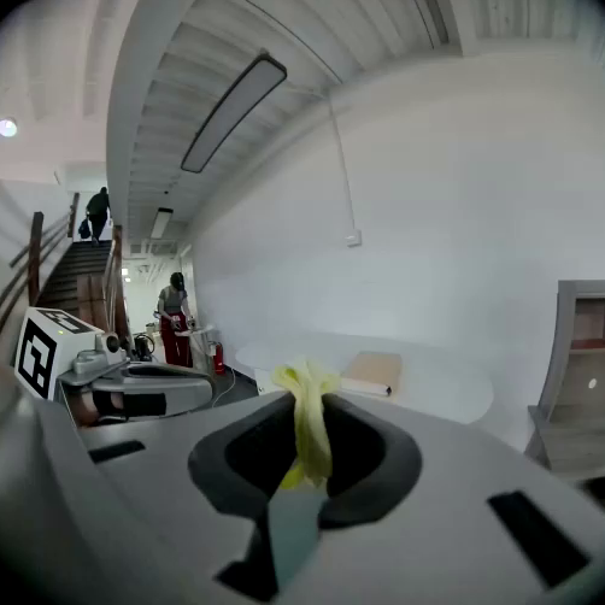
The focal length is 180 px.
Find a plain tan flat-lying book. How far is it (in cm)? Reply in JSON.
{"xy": [374, 373], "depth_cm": 53.3}
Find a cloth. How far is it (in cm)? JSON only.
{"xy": [175, 346], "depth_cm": 228.5}
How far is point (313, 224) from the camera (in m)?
1.18
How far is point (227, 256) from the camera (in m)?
2.02
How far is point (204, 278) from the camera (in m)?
2.62
